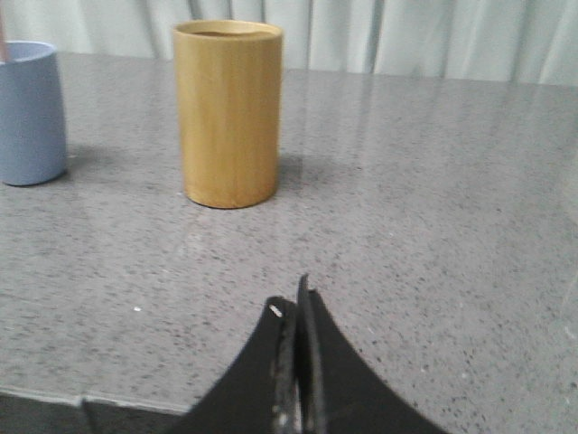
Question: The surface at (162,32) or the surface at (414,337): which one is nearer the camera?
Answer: the surface at (414,337)

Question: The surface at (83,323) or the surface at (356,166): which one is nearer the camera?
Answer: the surface at (83,323)

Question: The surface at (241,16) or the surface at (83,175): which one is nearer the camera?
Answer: the surface at (83,175)

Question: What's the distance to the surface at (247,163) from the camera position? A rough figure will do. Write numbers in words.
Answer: thirty-four centimetres

